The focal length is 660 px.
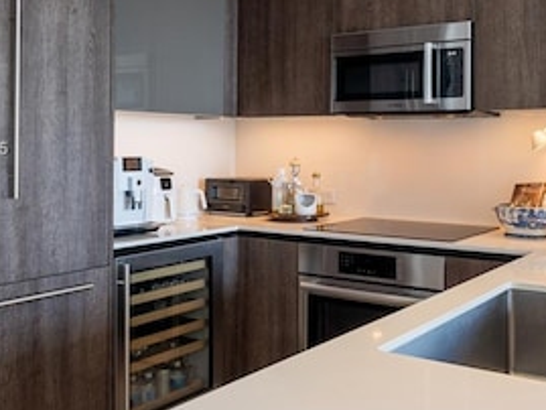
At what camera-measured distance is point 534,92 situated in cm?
258

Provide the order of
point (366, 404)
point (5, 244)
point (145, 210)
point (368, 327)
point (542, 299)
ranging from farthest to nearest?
point (145, 210) > point (5, 244) > point (542, 299) > point (368, 327) > point (366, 404)

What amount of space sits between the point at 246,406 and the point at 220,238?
2208 mm

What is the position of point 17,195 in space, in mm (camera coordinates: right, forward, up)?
(-825, 2401, 40)

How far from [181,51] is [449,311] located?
2.22 metres

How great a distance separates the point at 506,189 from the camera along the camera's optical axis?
300 cm

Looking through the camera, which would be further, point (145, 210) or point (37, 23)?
point (145, 210)

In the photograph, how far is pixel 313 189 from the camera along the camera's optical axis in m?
3.70

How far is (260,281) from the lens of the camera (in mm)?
3171

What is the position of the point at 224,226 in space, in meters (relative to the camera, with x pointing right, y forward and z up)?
(-0.21, 3.24, -0.09)

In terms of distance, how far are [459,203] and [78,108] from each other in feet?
5.79

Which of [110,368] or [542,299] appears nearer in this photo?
[542,299]

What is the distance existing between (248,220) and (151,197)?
1.93 feet

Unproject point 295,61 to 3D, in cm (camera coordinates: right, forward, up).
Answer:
(12, 337, 73)

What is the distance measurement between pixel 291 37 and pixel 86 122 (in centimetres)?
122

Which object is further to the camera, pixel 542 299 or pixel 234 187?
pixel 234 187

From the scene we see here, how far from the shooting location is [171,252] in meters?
2.98

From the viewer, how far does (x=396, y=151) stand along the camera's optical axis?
337 centimetres

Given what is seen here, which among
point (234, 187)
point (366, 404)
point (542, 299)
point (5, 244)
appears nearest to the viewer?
point (366, 404)

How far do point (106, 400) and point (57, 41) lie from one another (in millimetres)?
1365

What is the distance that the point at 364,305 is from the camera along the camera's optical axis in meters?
2.83

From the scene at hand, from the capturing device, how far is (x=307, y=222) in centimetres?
334

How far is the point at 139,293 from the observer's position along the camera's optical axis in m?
2.88
